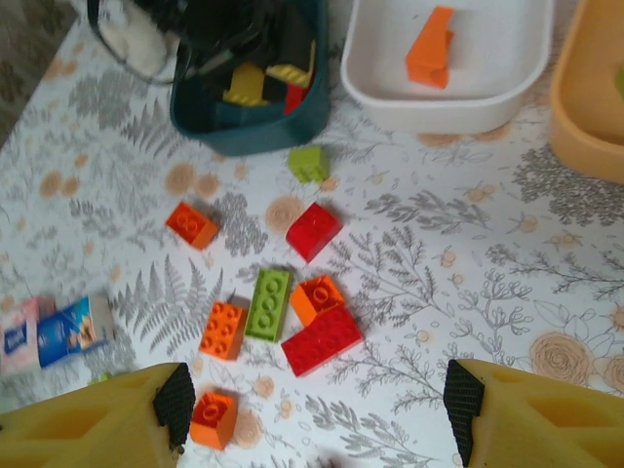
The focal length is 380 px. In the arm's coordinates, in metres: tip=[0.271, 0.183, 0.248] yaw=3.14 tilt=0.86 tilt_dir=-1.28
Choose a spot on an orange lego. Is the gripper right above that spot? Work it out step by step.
Orange lego: pixel (185, 221)
Going straight down, the gripper lands at: (412, 379)
Error right in the image ≈ -0.209 m
Error up in the image ≈ 0.157 m
Image right, in the arm's axes = (cos(yaw), sin(yaw)) = (cos(3.14), sin(3.14)) = (-1.000, 0.002)
Image up, in the arm's axes = (-sin(yaw), cos(yaw)) = (-0.002, -1.000)
Move = error right × image right + error up × image up = -0.209 × (-1.000, 0.002) + 0.157 × (-0.002, -1.000) = (0.209, -0.157) m
Target = tip + move = (0.271, 0.183) + (0.209, -0.157) = (0.480, 0.026) m
Length of the move = √(0.209² + (-0.157)²) = 0.261 m
Lined up (within 0.02 m)? 0.261 ≥ 0.02, so no
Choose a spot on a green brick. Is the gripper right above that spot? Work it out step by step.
Green brick: pixel (269, 301)
Going straight down, the gripper lands at: (412, 379)
Error right in the image ≈ -0.120 m
Error up in the image ≈ 0.070 m
Image right, in the arm's axes = (cos(yaw), sin(yaw)) = (cos(3.14), sin(3.14)) = (-1.000, 0.002)
Image up, in the arm's axes = (-sin(yaw), cos(yaw)) = (-0.002, -1.000)
Move = error right × image right + error up × image up = -0.120 × (-1.000, 0.002) + 0.070 × (-0.002, -1.000) = (0.120, -0.070) m
Target = tip + move = (0.271, 0.183) + (0.120, -0.070) = (0.391, 0.113) m
Length of the move = √(0.120² + (-0.070)²) = 0.139 m
Lined up (within 0.02 m)? 0.139 ≥ 0.02, so no
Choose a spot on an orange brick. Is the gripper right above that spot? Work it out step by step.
Orange brick: pixel (221, 340)
Going straight down, the gripper lands at: (412, 379)
Error right in the image ≈ -0.162 m
Error up in the image ≈ 0.036 m
Image right, in the arm's axes = (cos(yaw), sin(yaw)) = (cos(3.14), sin(3.14)) = (-1.000, 0.002)
Image up, in the arm's axes = (-sin(yaw), cos(yaw)) = (-0.002, -1.000)
Move = error right × image right + error up × image up = -0.162 × (-1.000, 0.002) + 0.036 × (-0.002, -1.000) = (0.162, -0.036) m
Target = tip + move = (0.271, 0.183) + (0.162, -0.036) = (0.433, 0.147) m
Length of the move = √(0.162² + (-0.036)²) = 0.166 m
Lined up (within 0.02 m)? 0.166 ≥ 0.02, so no
